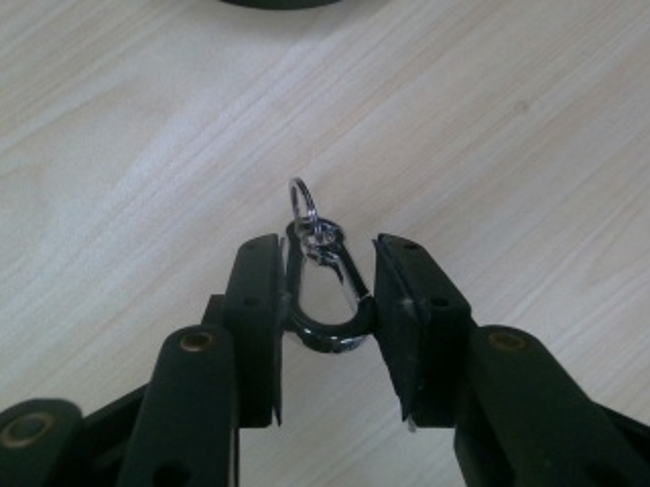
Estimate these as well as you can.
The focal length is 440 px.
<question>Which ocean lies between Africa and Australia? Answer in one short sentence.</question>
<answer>The Indian Ocean lies between Africa and Australia.</answer>
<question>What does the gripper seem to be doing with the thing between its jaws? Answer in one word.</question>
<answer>Grasping</answer>
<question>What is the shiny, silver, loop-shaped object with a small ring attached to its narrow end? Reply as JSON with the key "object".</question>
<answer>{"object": "carabiner clip"}</answer>
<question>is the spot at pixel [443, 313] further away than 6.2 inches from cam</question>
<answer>no</answer>
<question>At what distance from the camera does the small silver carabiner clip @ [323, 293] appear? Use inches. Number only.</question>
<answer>7.1</answer>
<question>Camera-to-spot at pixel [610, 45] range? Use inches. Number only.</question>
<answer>7.9</answer>
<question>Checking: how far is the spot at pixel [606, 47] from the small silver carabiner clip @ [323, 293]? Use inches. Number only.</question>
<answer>6.4</answer>
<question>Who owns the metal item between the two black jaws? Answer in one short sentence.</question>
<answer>I can't tell from the photo who owns it.</answer>
